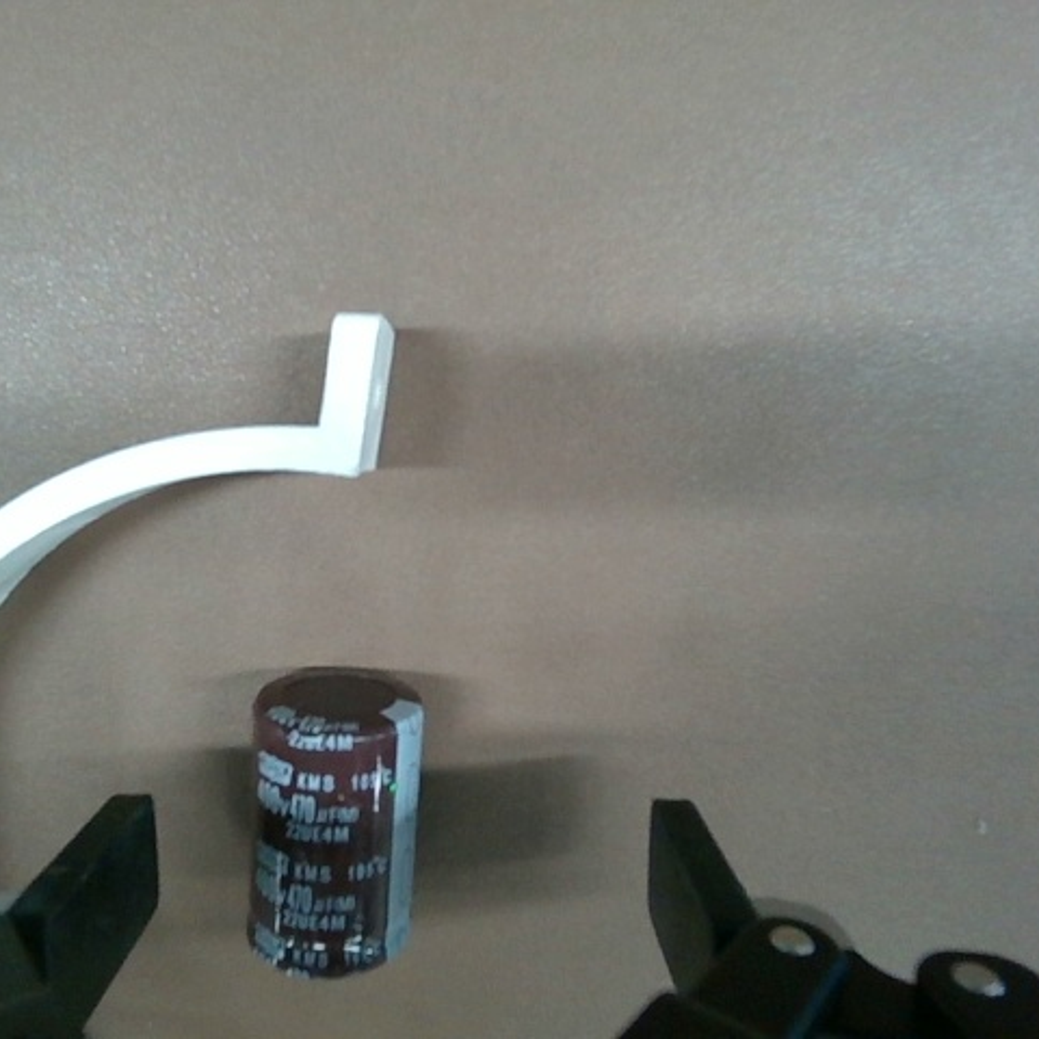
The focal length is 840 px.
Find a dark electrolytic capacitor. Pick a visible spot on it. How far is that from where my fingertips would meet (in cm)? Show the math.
Where the fingertips would meet: pixel (402, 846), depth ≈ 16.4 cm
Dark electrolytic capacitor: pixel (340, 734), depth ≈ 13.5 cm
Ahead = object depth - fingertip depth = 13.5 - 16.4 = -2.9 cm
Right of the fingertips ≈ -0.8 cm
Down from the fingertips ≈ -2.9 cm
Distance = √(ahead² + right² + down²) = √((-2.9)² + (-0.8)² + (-2.9)²) = 4.2 cm
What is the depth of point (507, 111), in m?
0.144
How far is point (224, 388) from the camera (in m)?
0.152
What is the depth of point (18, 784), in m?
0.166
